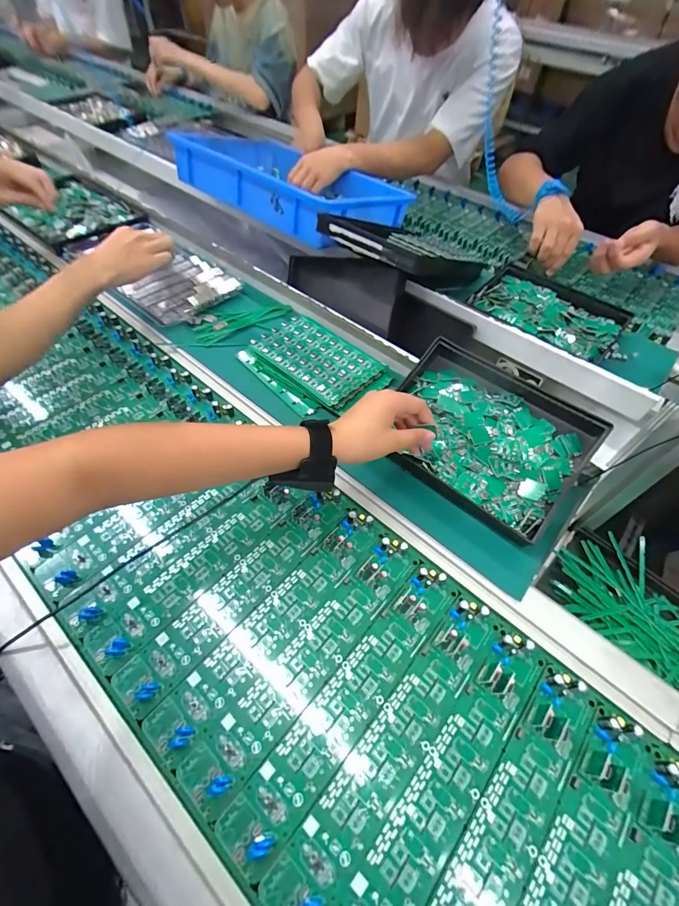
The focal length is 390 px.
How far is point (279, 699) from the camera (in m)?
0.35
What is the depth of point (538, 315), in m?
0.63
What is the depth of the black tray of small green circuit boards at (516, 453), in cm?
46.3
